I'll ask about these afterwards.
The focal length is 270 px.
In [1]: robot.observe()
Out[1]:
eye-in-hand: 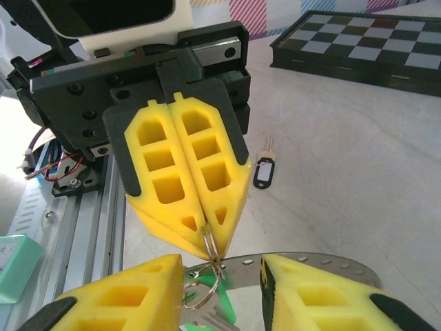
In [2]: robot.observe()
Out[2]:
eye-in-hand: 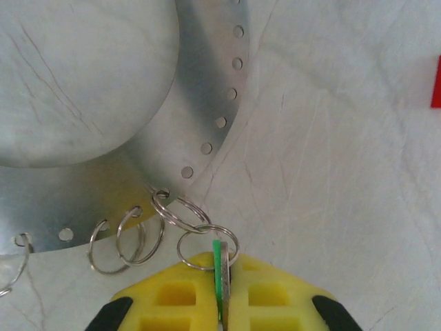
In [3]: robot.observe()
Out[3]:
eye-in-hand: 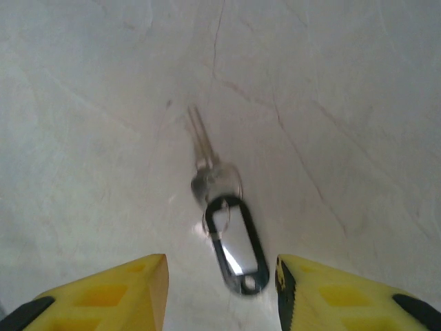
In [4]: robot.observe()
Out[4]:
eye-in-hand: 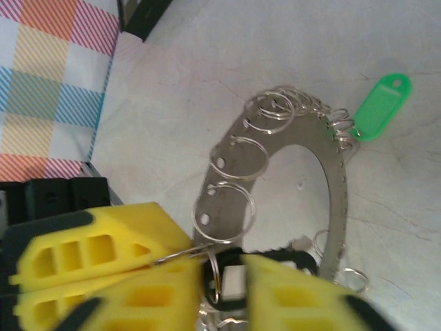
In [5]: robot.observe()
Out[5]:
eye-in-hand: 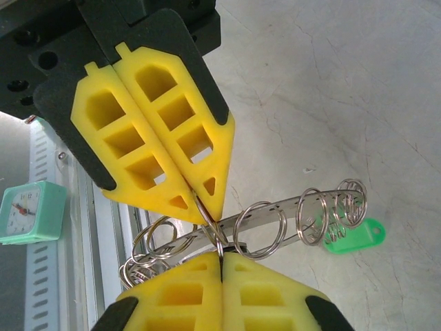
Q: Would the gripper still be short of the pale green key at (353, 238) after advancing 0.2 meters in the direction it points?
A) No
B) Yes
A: A) No
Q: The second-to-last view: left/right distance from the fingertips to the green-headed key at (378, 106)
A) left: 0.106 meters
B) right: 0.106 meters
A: B) right: 0.106 meters
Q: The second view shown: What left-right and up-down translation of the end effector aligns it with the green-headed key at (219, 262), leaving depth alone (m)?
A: Left: 0.001 meters; up: 0.018 meters.
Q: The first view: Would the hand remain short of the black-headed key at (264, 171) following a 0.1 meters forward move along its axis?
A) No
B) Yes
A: B) Yes
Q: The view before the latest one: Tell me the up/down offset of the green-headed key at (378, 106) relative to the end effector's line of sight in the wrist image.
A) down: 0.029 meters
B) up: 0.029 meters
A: B) up: 0.029 meters
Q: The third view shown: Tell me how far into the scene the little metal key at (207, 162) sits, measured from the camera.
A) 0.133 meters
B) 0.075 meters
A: A) 0.133 meters
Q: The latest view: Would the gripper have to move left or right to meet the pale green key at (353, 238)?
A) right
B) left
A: A) right
